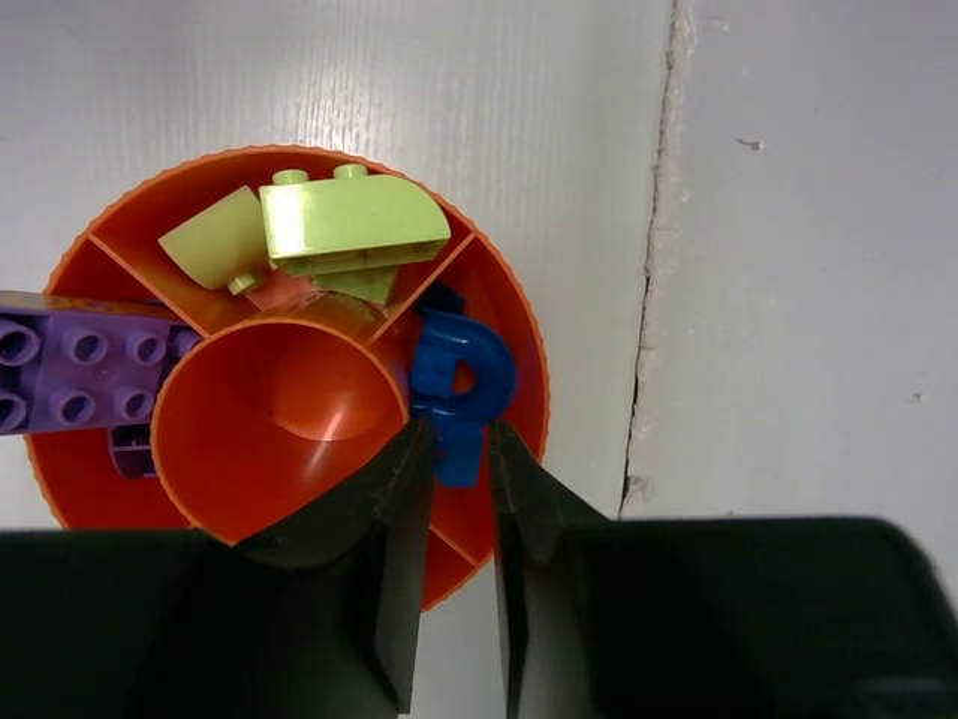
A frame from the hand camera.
hand lateral shift for the round cup at [288, 400]: Left by 7.0 cm.
depth of the round cup at [288, 400]: 23.0 cm.
